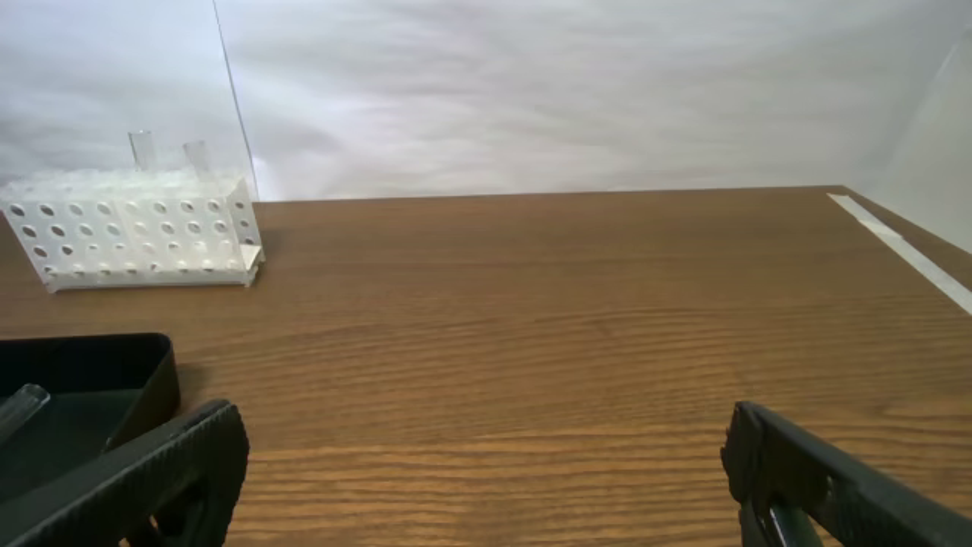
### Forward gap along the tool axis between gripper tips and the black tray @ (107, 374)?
15.4 cm along the approach axis.

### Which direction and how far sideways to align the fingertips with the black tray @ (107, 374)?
Estimate: 26.4 cm to the left.

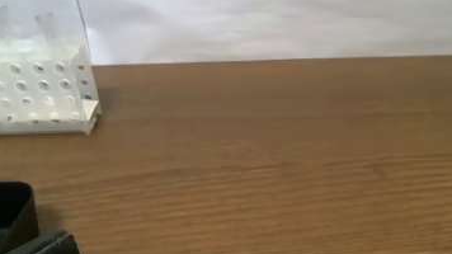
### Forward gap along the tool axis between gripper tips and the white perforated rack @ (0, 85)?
28.8 cm along the approach axis.

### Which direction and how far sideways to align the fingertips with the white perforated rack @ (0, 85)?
Estimate: 30.7 cm to the left.

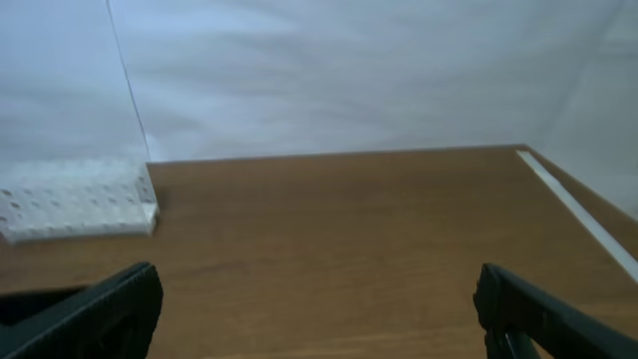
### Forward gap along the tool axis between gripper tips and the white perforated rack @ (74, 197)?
24.0 cm along the approach axis.

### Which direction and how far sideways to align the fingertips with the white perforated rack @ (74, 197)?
Estimate: 32.5 cm to the left.

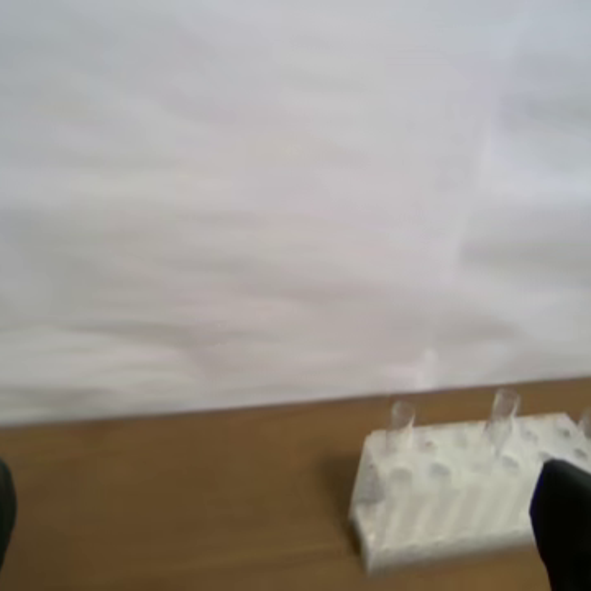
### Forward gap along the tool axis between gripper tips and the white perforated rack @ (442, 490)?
20.4 cm along the approach axis.

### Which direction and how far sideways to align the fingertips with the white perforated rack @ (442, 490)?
Estimate: 11.4 cm to the right.

